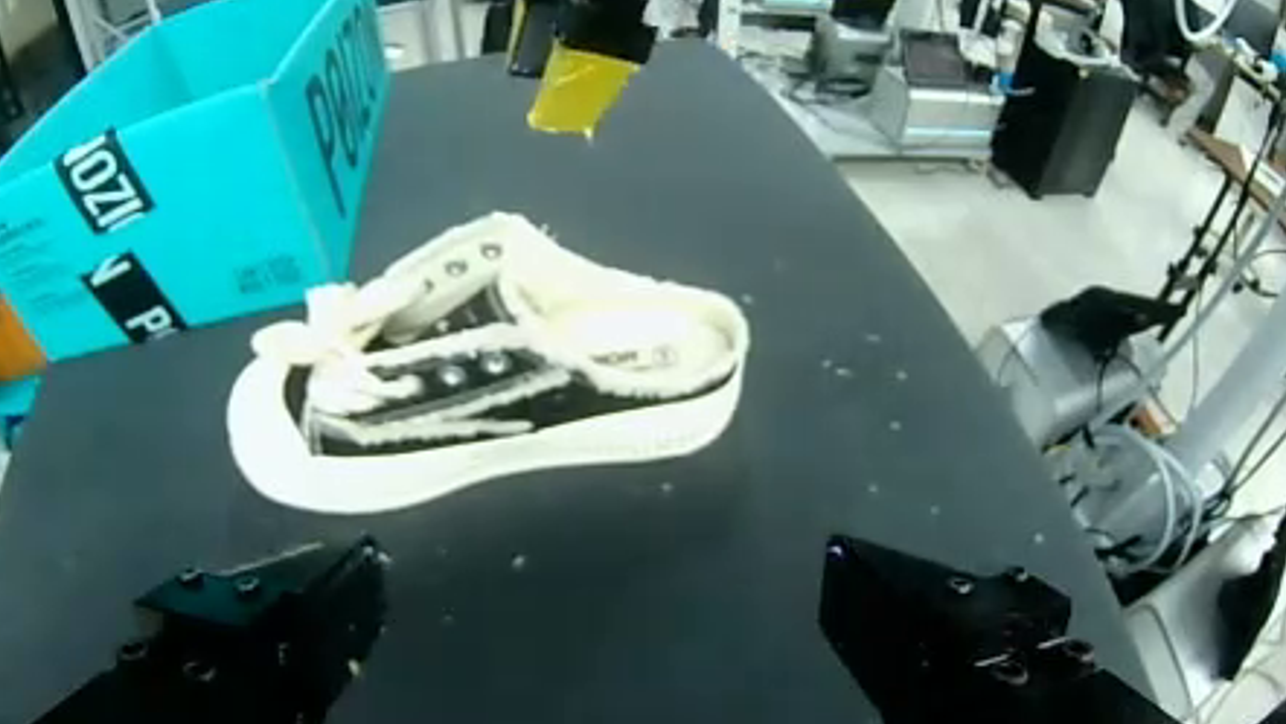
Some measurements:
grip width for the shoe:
11.6 centimeters
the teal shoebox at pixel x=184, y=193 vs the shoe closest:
The shoe
